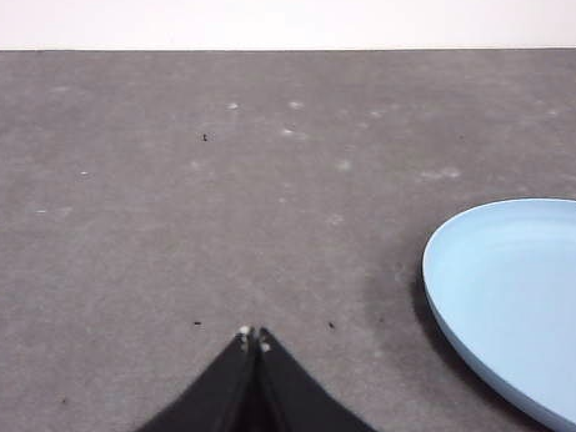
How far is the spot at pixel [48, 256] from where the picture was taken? Approximately 34.8 cm.
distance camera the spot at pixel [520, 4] Approximately 76.9 cm.
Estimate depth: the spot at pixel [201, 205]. Approximately 41.2 cm.
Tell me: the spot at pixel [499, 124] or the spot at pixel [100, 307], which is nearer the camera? The spot at pixel [100, 307].
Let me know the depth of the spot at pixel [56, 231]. Approximately 37.3 cm.
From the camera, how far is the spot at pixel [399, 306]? Approximately 32.7 cm.
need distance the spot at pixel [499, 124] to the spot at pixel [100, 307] Approximately 42.5 cm.
